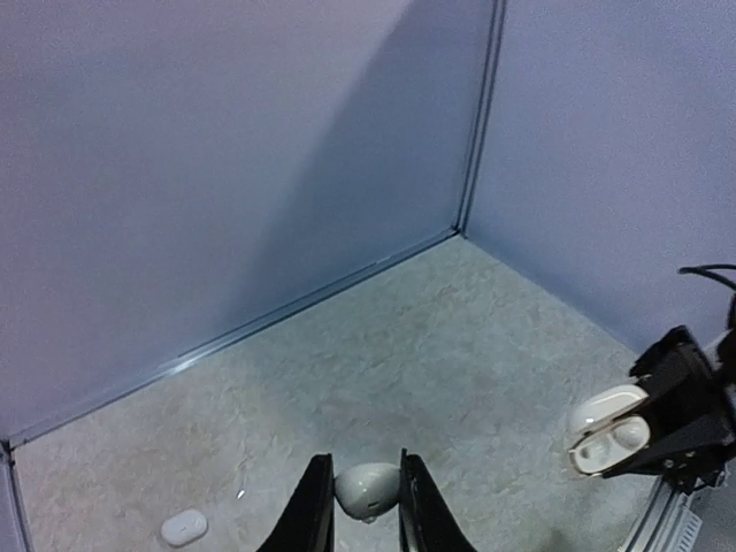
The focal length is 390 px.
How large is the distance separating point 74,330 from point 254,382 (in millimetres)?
312

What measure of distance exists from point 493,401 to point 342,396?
0.838 feet

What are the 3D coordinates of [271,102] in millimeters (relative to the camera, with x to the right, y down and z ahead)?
(-138, -249, 534)

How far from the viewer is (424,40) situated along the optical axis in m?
0.651

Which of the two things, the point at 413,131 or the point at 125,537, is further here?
the point at 413,131

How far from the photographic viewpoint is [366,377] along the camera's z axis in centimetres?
64.6

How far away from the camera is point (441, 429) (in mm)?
571

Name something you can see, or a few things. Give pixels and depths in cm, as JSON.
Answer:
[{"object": "white earbud", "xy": [368, 489], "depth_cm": 8.8}]

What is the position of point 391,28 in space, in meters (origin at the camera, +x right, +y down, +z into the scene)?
(0.046, -0.420, 0.590)

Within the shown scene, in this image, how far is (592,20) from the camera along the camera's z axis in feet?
1.874

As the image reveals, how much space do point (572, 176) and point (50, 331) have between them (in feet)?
3.351

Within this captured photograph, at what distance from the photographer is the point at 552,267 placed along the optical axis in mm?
884

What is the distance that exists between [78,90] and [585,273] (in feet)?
3.267

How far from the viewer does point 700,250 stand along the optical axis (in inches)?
22.41

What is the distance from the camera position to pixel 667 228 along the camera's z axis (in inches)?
24.27

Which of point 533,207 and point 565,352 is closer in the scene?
point 565,352

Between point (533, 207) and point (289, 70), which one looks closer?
point (289, 70)

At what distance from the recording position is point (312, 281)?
80.0 centimetres
